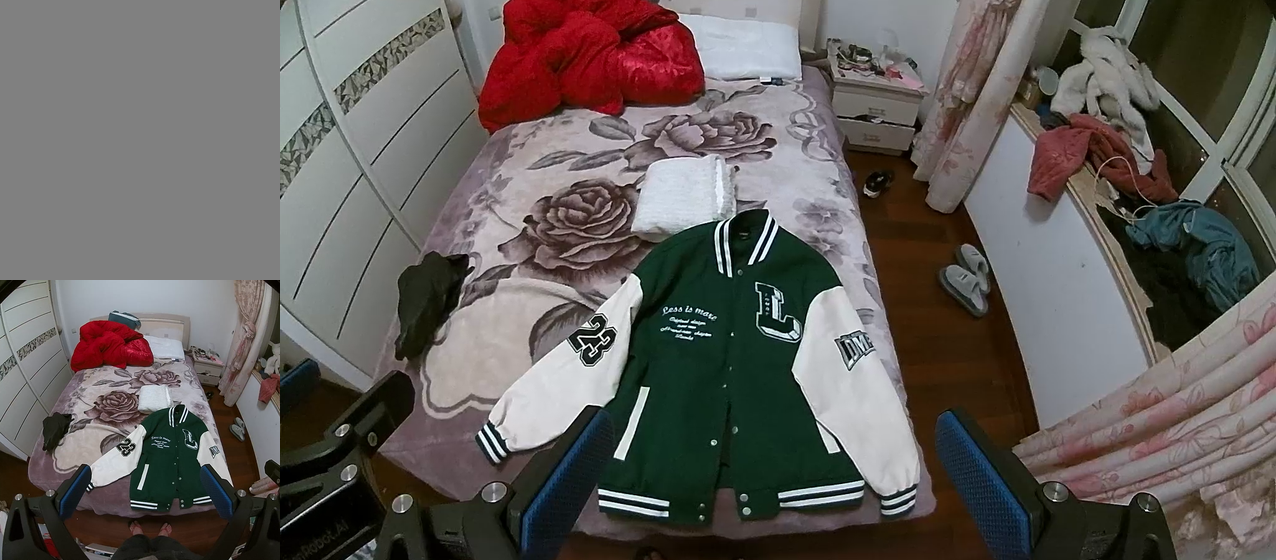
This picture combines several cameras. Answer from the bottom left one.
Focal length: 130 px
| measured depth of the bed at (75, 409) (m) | 1.00 |
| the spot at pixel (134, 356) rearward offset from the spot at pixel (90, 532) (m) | 0.51 |
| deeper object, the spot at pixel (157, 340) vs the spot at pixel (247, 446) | spot at pixel (157, 340) |
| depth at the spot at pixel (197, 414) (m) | 0.92 |
